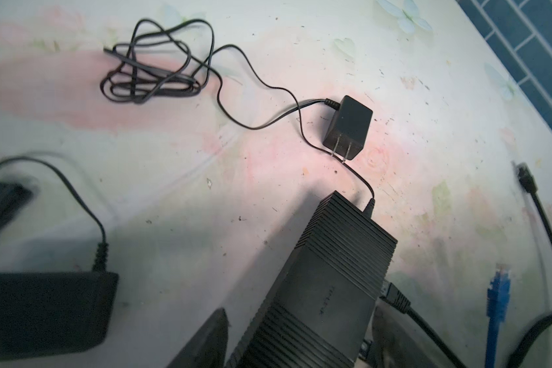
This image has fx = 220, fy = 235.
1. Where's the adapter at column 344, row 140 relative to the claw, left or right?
right
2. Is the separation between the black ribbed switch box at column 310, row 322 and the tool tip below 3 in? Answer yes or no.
yes
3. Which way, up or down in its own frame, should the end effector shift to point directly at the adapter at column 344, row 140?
up
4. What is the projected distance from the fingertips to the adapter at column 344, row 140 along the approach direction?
about 5.8 in
